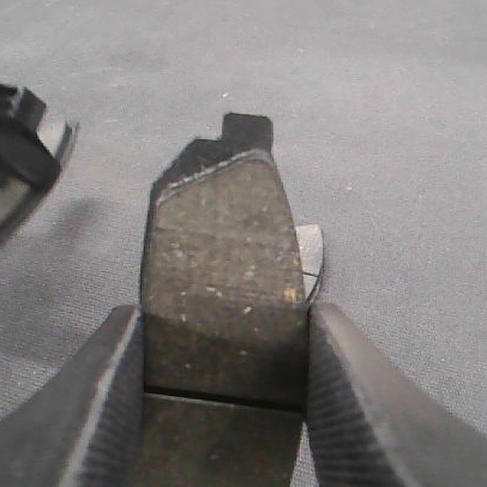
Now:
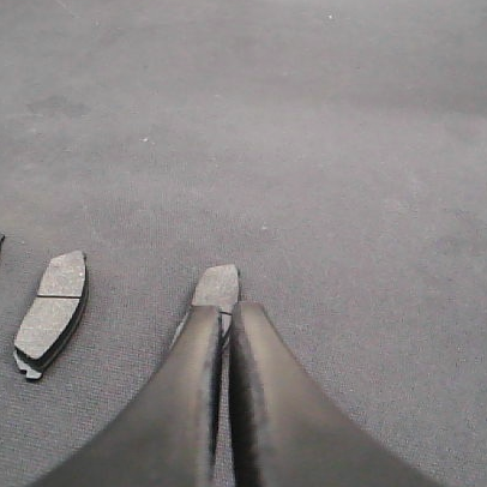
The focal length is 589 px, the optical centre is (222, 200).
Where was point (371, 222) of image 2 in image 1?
[466, 185]
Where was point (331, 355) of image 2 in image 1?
[421, 323]
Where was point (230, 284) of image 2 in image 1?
[314, 245]
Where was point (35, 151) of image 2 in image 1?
[116, 105]
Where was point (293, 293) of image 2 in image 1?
[380, 256]
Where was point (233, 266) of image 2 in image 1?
[317, 227]
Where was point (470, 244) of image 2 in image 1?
out of view
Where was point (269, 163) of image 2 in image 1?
[354, 121]
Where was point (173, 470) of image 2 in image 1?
on the gripper
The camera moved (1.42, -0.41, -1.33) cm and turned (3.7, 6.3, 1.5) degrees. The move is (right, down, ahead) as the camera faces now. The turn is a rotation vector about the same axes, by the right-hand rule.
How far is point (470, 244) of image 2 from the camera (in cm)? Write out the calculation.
Same point in image 1: out of view, so can't triangulate
Depth by eye ≈ 49.4 cm
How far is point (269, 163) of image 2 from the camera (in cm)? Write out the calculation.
Same point in image 1: (354, 121)
Lens distortion: small
Without the rotation = (354, 121) rotated by (-3.7, -6.3, -1.5) degrees = (285, 158)
Shift in x = 285 − 269 = 16 px
Pixels from centre = 285 − 222 = 63 px
Depth = (focal length × move right − pixels from centre × move ahead) ÷ shift = (589 × 1.42 − 63 × (-1.33)) ÷ 16 = (836.38 − (-83.79)) ÷ 16 = 920.17 ÷ 16 = 57.5 cm
